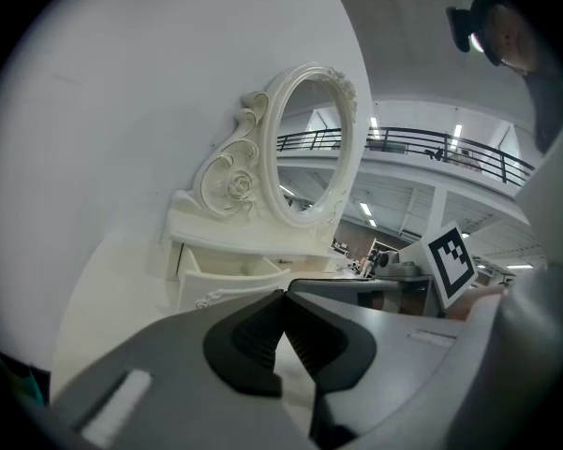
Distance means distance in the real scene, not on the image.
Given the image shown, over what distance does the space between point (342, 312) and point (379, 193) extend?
448.4cm

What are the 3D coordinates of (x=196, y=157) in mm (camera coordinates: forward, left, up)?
(266, 187, 148)

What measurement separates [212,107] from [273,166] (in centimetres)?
20.7

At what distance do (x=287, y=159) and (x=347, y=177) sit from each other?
150.56 inches

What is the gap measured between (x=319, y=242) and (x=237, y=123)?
607 mm

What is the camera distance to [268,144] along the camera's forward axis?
322mm

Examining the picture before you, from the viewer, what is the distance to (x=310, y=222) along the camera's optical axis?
1.846ft

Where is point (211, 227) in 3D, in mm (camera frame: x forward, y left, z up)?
(308, 162, -7)

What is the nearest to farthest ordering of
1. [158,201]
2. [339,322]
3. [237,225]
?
[339,322] < [158,201] < [237,225]

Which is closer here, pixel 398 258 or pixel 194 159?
pixel 398 258

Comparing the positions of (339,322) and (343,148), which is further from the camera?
(343,148)

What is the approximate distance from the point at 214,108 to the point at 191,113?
54 mm

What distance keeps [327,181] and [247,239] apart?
414.2cm

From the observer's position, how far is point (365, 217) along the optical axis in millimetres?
4828

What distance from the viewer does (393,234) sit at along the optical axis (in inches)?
183.38

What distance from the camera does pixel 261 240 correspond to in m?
0.42

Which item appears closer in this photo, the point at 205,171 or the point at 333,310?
the point at 333,310

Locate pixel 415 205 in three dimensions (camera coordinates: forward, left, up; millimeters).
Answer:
(3035, -3746, 554)

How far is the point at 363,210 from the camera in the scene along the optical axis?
15.060 ft

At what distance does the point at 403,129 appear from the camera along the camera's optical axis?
8.231 feet

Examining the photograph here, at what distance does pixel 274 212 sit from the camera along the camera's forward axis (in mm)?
421

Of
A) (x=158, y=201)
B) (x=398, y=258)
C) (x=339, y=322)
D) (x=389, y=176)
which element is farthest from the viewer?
(x=389, y=176)

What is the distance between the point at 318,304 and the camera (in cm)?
8.2
